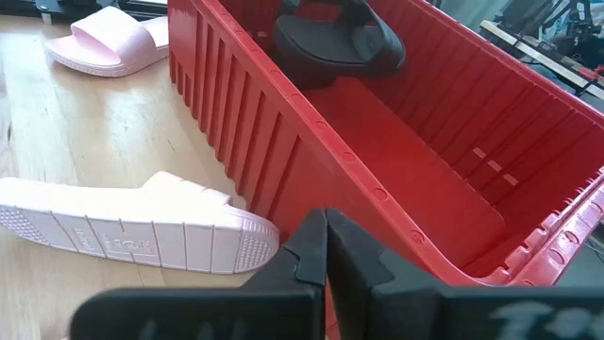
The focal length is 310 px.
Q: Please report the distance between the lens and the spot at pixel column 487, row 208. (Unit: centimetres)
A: 52.9 centimetres.
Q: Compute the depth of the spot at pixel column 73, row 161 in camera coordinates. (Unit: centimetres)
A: 35.6 centimetres.
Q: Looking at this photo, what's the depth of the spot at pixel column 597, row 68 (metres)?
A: 2.389 metres.
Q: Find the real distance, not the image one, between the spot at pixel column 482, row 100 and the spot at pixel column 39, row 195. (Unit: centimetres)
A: 58.8 centimetres.
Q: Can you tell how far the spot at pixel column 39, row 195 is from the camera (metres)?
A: 0.235 metres.
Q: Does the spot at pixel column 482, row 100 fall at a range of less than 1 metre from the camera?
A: Yes.
